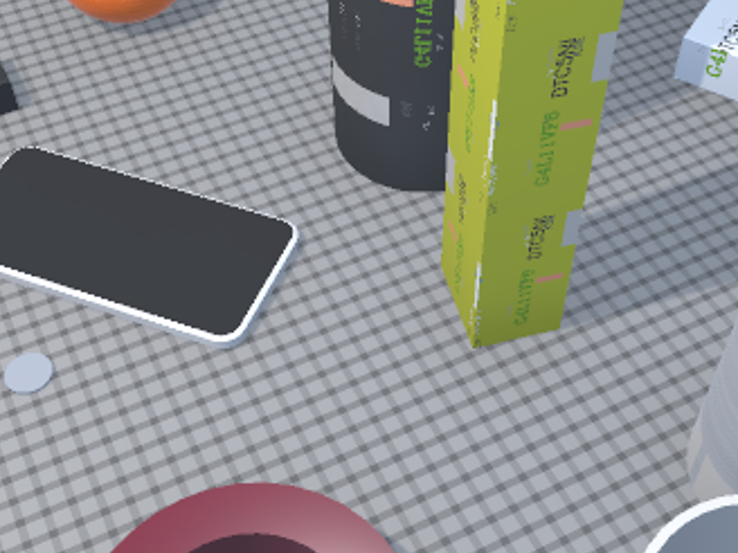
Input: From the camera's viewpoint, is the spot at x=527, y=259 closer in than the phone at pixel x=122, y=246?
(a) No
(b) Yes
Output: b
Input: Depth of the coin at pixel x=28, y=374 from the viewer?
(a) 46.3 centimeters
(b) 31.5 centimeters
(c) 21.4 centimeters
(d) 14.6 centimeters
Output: a
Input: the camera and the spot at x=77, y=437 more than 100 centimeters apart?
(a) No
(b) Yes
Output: a
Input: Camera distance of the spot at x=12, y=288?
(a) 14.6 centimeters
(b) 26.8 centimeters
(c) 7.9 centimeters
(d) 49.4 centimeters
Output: d
